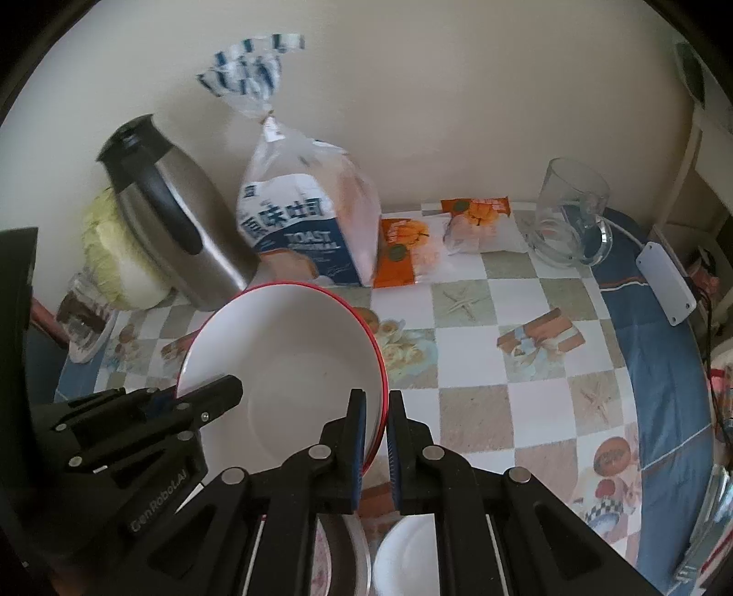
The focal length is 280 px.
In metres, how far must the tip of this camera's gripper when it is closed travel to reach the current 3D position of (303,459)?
0.059

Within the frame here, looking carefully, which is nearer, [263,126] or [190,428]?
[190,428]

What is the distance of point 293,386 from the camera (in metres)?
0.172

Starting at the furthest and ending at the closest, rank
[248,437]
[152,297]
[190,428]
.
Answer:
1. [152,297]
2. [248,437]
3. [190,428]

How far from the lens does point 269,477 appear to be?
0.070m

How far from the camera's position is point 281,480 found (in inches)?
2.55

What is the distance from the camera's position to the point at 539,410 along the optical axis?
218mm

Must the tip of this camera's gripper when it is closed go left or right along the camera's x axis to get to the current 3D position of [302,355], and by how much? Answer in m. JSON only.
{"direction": "left", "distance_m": 0.045}

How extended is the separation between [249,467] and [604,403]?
12.30 inches

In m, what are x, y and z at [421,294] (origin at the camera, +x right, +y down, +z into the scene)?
(0.055, -0.031, 0.304)

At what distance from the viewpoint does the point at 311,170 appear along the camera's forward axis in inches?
8.57

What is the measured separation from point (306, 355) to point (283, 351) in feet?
0.049

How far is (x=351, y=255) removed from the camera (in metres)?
0.273

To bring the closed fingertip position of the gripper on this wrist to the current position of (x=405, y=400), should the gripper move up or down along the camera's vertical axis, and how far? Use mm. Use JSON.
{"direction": "down", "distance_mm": 34}

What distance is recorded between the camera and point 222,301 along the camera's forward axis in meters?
0.346

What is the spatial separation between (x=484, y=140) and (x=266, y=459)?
410 millimetres

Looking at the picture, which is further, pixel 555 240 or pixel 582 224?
pixel 555 240

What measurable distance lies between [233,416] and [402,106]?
1.169 ft

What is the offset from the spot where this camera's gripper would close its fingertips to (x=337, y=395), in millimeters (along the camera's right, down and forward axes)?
(-21, 8, 37)

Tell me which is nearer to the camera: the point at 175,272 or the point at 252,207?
the point at 252,207

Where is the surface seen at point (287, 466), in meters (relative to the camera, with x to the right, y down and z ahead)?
(-0.024, 0.041, 0.071)

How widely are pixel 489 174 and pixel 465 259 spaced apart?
5.69 inches

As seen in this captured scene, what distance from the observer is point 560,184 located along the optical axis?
233mm

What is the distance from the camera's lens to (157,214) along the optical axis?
18.6 centimetres

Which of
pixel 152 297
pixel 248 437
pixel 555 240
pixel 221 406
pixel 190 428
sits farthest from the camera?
pixel 152 297

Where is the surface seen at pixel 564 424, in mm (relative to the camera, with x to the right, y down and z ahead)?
(179, 94, 205)

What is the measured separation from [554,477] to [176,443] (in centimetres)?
27.4
